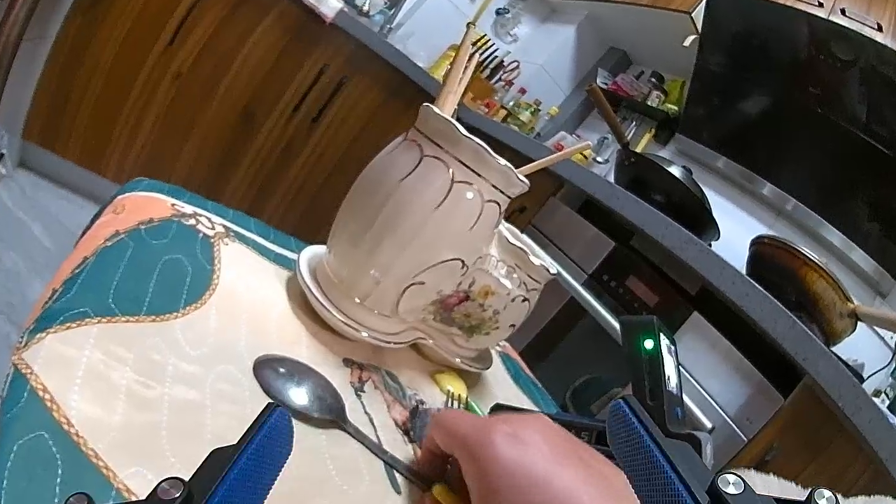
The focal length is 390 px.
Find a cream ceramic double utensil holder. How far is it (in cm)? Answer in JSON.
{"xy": [424, 263], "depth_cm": 22.0}
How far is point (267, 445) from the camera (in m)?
0.095
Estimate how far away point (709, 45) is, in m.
0.863
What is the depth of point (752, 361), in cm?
45.0
